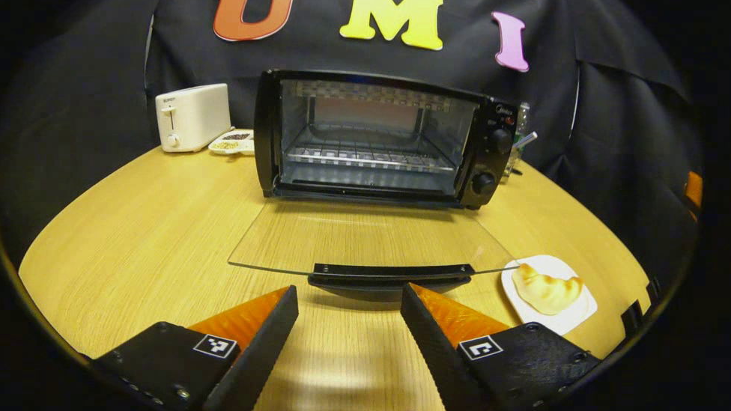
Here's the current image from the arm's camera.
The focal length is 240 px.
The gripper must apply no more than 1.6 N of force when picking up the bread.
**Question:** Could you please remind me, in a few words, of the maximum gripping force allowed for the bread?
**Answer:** 1.6 N

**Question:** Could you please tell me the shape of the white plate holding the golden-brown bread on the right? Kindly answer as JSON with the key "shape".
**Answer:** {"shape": "square with rounded corners"}

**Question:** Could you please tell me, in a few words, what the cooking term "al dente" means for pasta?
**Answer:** Cooked but still firm

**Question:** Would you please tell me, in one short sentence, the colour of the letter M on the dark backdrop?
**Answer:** The letter M is yellow.

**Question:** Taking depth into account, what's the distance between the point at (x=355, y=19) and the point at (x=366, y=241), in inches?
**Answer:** 27.5

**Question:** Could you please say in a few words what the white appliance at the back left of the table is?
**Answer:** A toaster

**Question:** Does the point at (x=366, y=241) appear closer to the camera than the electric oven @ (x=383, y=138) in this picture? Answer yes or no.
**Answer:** yes

